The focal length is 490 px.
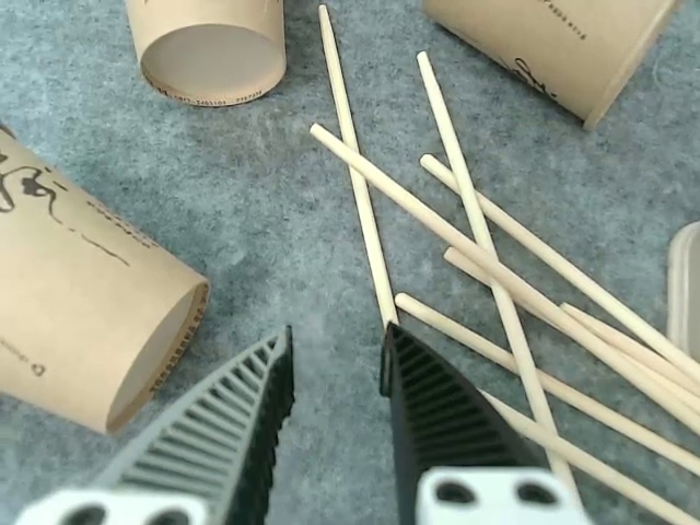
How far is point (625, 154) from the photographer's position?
0.653 feet

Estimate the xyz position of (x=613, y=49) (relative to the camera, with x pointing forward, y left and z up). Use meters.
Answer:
(0.156, -0.084, 0.068)

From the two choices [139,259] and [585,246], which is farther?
[585,246]

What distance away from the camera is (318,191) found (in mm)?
195

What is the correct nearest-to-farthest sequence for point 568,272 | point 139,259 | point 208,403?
1. point 208,403
2. point 139,259
3. point 568,272

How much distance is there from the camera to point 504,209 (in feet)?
0.63

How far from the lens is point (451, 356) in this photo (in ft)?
0.57

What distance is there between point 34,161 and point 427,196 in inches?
5.16

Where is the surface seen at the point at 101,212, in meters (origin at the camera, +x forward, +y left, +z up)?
(0.141, 0.070, 0.015)

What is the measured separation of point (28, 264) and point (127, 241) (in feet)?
0.08

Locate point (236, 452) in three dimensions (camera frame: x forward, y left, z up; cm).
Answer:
(8.6, 1.9, -3.3)

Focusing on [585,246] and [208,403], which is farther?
[585,246]

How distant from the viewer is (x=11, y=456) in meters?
0.17

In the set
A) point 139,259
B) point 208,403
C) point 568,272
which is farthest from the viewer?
point 568,272

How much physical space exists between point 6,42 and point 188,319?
0.16 meters

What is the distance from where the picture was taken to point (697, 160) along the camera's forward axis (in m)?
0.20

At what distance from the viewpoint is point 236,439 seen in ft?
0.29

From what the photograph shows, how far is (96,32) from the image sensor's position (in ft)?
0.72

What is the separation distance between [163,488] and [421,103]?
17.5cm

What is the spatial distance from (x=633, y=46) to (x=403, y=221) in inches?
3.60

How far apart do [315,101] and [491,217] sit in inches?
3.44

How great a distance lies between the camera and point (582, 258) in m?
0.19
